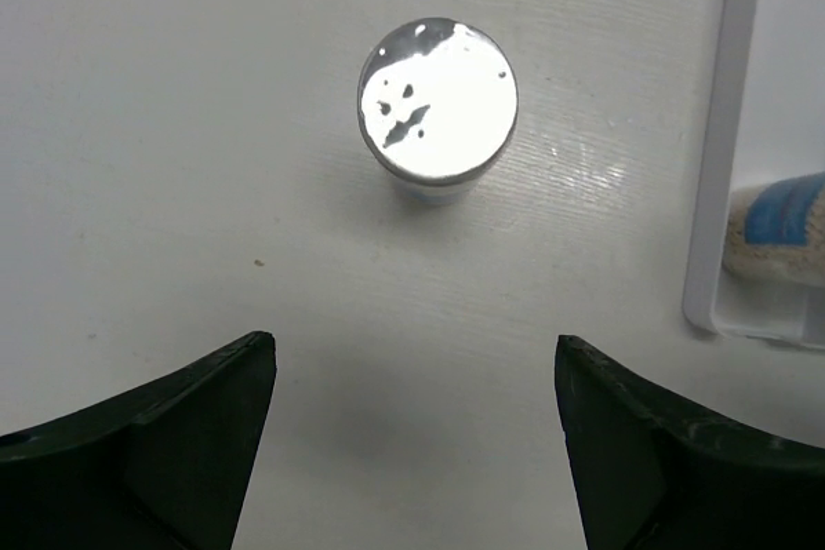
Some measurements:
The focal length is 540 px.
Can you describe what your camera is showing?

Two black gripper fingers are over a pale surface with a shiny silver-topped round object, and a white tray at the right holds a beige item with a blue label.

How big is the sideways gap from the hand to the point at <439, 99>, and which way? Reply in plain English.

Compared with the fingertips, the point at <439, 99> sits off to the side by 0.8 centimetres right.

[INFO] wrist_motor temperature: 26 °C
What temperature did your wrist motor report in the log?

26 °C

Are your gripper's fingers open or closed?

Open

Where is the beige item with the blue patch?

It is in the white tray on the right.

